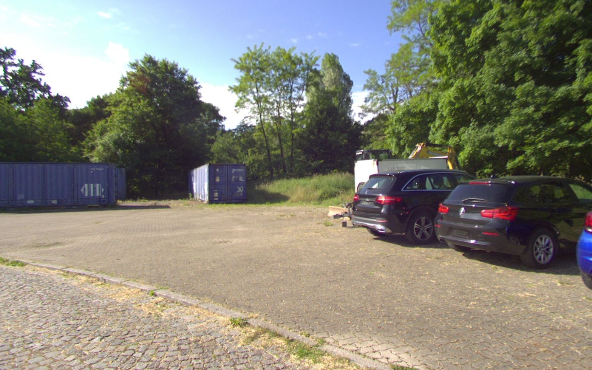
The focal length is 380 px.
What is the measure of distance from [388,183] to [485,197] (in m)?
3.47

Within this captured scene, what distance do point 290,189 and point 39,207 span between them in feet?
48.6

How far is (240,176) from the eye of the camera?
81.2ft

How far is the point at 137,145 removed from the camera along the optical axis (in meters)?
35.0

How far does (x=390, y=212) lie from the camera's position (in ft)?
26.0

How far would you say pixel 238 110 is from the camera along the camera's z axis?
41258 mm

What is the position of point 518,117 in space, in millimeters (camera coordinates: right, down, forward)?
(10518, -3098, 18045)

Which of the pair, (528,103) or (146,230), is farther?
(528,103)

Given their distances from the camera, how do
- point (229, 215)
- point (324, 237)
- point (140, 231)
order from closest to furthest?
point (324, 237) < point (140, 231) < point (229, 215)

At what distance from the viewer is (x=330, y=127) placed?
132 ft

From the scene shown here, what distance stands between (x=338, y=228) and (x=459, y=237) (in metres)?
4.77

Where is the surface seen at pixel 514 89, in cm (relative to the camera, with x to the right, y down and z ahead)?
(1112, -473, 1943)

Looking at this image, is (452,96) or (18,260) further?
(452,96)

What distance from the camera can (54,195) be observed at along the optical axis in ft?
68.9

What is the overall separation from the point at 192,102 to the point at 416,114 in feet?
73.6

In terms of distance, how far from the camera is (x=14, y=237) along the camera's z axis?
35.4 feet

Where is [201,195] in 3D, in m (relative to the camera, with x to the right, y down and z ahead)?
(-6.81, 0.73, 27.09)

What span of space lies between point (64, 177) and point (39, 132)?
27.9 m

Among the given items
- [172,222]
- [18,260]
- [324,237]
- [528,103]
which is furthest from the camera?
[528,103]

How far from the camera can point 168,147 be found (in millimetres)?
39733

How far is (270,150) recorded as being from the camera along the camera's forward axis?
125 ft

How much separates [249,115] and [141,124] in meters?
13.1

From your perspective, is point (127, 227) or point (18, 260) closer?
point (18, 260)
